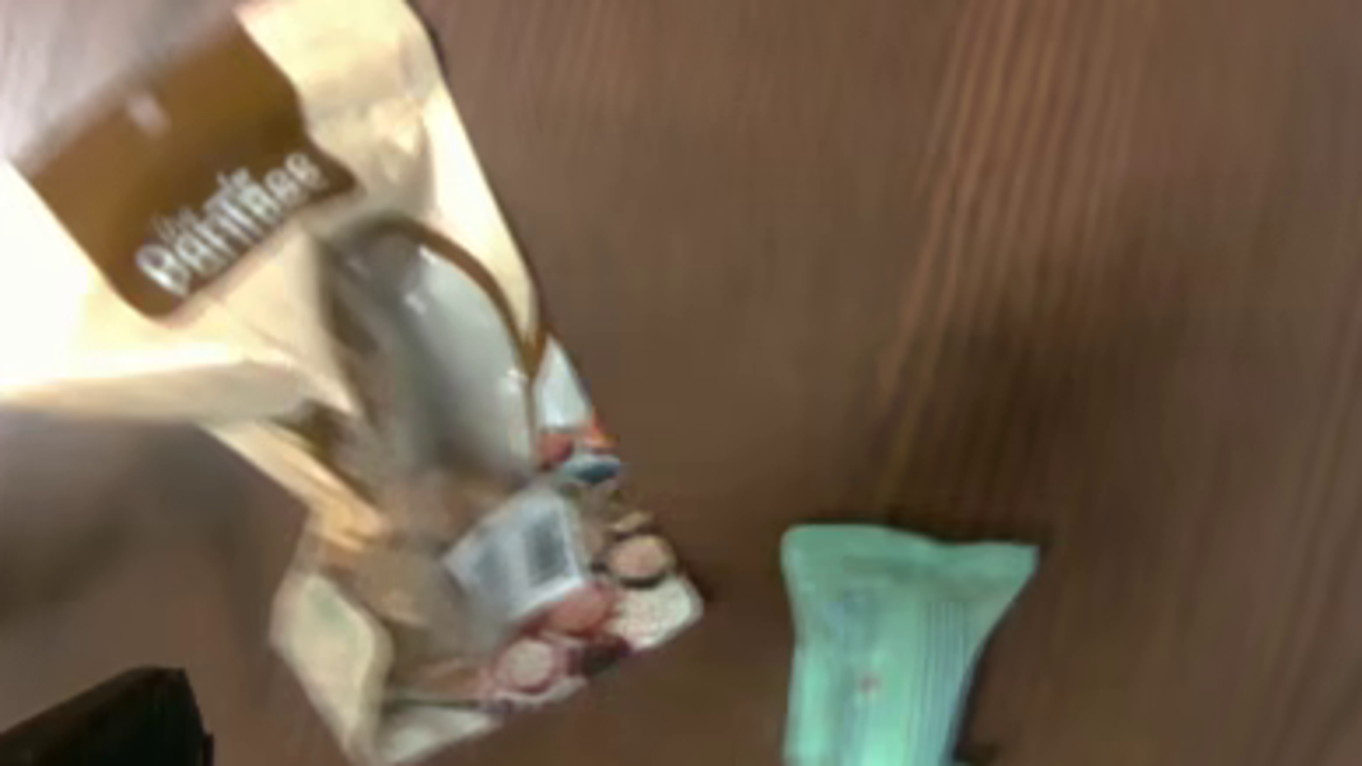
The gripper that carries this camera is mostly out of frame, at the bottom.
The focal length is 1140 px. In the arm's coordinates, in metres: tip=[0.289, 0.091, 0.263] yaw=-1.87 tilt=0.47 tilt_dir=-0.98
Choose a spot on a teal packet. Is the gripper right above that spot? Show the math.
Teal packet: at (898, 596)
Spot straight below the gripper: (466, 362)
Error right in the picture: about 0.133 m
Error up in the picture: about -0.075 m
Picture right, in the arm's axes = (cos(yaw), sin(yaw)) = (cos(-1.87), sin(-1.87)) = (-0.295, -0.956)
Picture up, in the arm's axes = (-sin(yaw), cos(yaw)) = (0.956, -0.295)
Move = error right * picture right + error up * picture up = 0.133 * (-0.295, -0.956) + (-0.075) * (0.956, -0.295) = (-0.111, -0.105) m
Target = tip + move = (0.289, 0.091) + (-0.111, -0.105) = (0.178, -0.014) m
Distance to move = sqrt((-0.111)^2 + (-0.105)^2) = 0.153 m
Lined up (within 0.02 m)? 0.153 >= 0.02, so no
